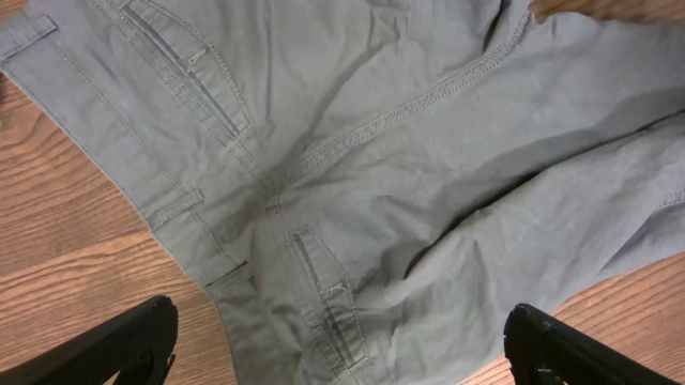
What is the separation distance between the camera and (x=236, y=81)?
11.35 inches

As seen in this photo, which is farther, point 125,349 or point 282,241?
point 282,241

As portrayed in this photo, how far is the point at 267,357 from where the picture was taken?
0.300 metres

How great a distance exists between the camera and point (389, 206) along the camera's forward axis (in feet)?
1.005

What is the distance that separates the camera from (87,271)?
0.289 m

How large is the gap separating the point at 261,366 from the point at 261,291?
65mm

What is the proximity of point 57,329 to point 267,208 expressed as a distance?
8.04 inches

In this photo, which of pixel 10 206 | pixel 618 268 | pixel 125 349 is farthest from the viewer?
pixel 618 268

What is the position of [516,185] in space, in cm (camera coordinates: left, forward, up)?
(-15.6, 31.4, 0.7)

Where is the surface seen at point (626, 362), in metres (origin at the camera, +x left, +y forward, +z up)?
(-0.052, 0.063, -0.031)

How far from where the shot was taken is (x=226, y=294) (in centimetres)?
30.0

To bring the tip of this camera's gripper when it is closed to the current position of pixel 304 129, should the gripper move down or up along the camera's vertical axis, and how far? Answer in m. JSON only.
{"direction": "up", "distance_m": 0.088}

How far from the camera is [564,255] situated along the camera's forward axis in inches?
12.03

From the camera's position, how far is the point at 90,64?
0.912 ft

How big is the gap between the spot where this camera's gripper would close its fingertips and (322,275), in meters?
0.210

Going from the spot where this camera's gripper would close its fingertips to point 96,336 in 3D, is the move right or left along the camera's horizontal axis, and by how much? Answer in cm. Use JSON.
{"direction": "left", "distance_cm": 4.8}

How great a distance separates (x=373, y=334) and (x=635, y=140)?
29.1 centimetres

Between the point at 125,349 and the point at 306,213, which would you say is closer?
the point at 125,349

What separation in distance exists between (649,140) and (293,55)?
0.322 m

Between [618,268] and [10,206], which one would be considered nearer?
[10,206]

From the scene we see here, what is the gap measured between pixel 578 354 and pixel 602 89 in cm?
33.4

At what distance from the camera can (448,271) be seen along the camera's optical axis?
30.5cm

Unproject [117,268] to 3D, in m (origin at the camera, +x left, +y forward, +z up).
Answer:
(0.192, 0.291, -0.064)

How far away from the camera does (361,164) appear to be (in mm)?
302

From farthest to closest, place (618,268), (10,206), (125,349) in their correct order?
(618,268) > (10,206) > (125,349)

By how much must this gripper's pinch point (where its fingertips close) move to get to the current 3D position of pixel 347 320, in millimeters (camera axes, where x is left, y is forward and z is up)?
(-3, 206, -76)

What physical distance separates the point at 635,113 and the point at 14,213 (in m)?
0.546
